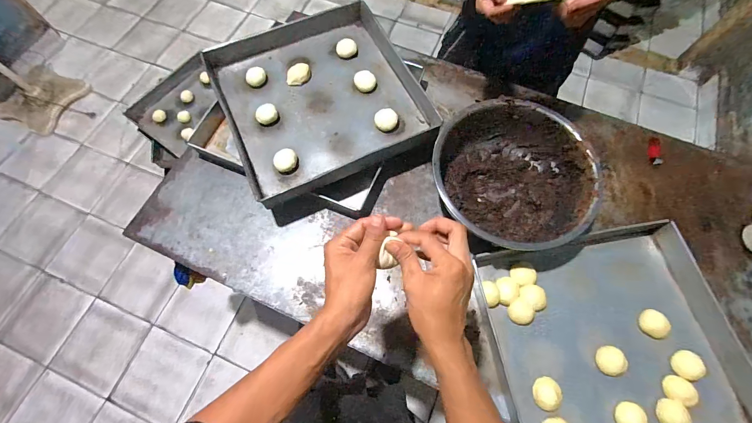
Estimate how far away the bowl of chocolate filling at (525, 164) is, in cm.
74.4
